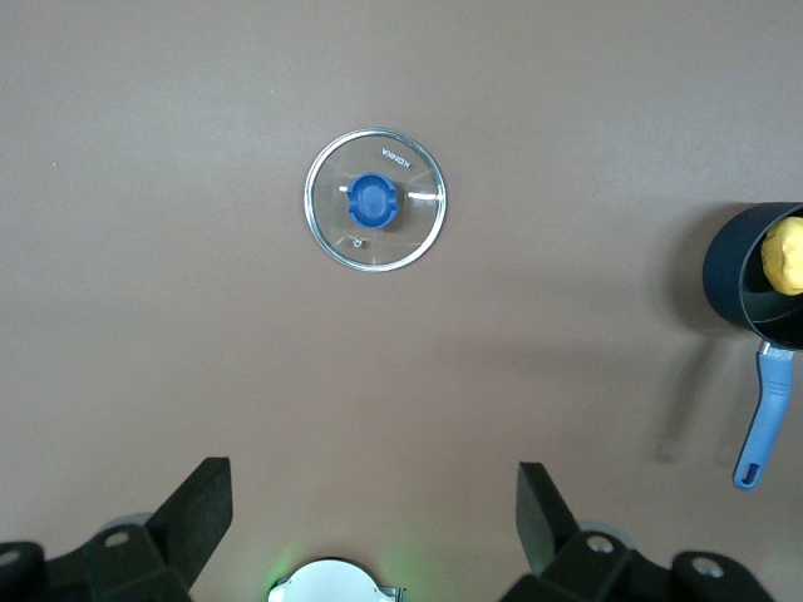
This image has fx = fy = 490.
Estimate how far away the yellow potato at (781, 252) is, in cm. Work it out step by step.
Actual size ≈ 8.6 cm
Edge pixels: (781, 221), (781, 292)
Size in pixels = 292 − 221 = 71 px
Depth = focal length × actual size ÷ size in pixels = 490 × 8.6 ÷ 71 = 59.4 cm
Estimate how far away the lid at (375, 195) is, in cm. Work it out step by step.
Actual size ≈ 17.1 cm
Edge pixels: (375, 129), (375, 271)
Size in pixels = 271 − 129 = 142 px
Depth = focal length × actual size ÷ size in pixels = 490 × 17.1 ÷ 142 = 59.0 cm
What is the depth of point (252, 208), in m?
0.602
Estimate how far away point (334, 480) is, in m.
0.678
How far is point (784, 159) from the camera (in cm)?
58.1
